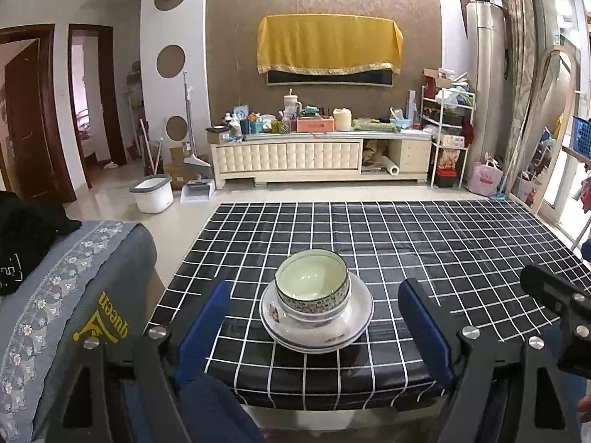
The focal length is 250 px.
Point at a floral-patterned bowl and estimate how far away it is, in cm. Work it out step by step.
Position in the image: (311, 281)
Endpoints: (276, 288), (348, 276)
Apparent span = √((348 − 276)² + (288 − 276)²) = 73 px
True span ≈ 9.8 cm
Distance from the camera = focal length × true span ÷ apparent span = 250 × 9.8 ÷ 73 = 33.6 cm
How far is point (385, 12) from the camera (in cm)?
156.6
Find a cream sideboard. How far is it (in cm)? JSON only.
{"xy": [298, 155], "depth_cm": 183.0}
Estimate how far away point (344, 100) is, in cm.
194.2
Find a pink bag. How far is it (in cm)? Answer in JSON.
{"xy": [484, 180], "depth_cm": 172.0}
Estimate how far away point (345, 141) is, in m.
1.79
